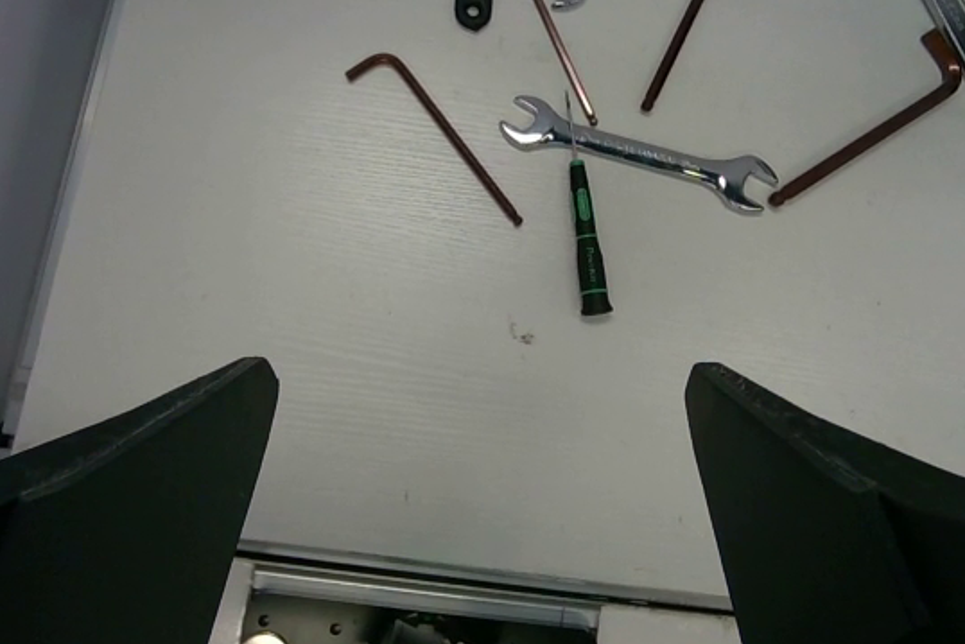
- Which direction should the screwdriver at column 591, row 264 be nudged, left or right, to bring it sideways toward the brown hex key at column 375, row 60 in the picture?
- Left
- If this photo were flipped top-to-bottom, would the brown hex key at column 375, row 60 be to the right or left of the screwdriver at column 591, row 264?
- Left
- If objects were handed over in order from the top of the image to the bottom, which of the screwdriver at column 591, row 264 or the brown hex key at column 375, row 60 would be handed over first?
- The brown hex key
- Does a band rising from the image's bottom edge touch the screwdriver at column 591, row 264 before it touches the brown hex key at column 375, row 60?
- Yes
